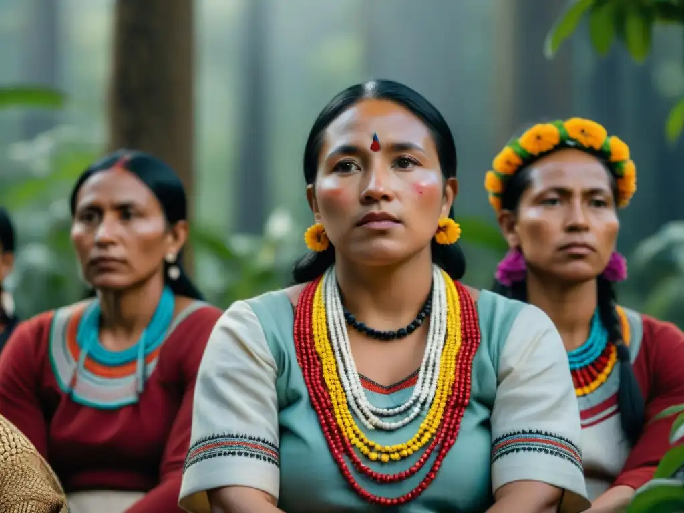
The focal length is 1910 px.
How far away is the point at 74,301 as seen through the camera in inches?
454

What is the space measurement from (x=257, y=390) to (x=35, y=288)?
769 cm

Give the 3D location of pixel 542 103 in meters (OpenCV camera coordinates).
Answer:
(1.53, -1.17, 14.55)

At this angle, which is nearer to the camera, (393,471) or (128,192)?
(393,471)

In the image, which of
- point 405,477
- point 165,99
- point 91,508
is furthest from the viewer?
point 165,99

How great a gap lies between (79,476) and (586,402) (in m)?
1.57

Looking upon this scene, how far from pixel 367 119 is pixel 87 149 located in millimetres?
9241

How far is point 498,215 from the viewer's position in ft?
20.3

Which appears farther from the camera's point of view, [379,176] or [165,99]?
[165,99]

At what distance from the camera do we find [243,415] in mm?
4212

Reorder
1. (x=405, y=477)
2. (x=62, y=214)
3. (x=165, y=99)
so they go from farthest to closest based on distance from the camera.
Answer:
(x=62, y=214), (x=165, y=99), (x=405, y=477)

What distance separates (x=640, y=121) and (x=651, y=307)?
20.5 ft

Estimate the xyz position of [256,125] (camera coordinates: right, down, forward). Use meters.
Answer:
(-1.07, -1.64, 23.82)

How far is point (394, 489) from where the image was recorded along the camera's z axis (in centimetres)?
416

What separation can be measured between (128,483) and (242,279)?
5.24 metres

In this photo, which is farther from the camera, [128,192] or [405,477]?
[128,192]

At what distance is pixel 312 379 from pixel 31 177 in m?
9.78

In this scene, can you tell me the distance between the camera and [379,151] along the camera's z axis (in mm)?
4412

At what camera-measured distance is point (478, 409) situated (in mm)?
4341

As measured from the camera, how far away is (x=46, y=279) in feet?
37.7

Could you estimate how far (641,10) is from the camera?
558cm

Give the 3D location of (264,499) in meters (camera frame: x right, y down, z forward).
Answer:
(-0.17, 0.52, 4.11)

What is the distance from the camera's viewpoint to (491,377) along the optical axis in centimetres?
436
